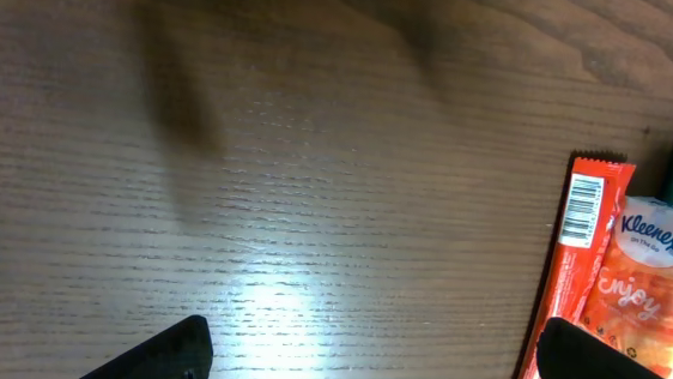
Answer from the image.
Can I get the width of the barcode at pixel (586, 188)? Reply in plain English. The barcode at pixel (586, 188) is roughly 1.5 centimeters across.
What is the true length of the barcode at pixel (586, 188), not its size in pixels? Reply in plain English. The physical length of the barcode at pixel (586, 188) comes to roughly 3.3 centimeters.
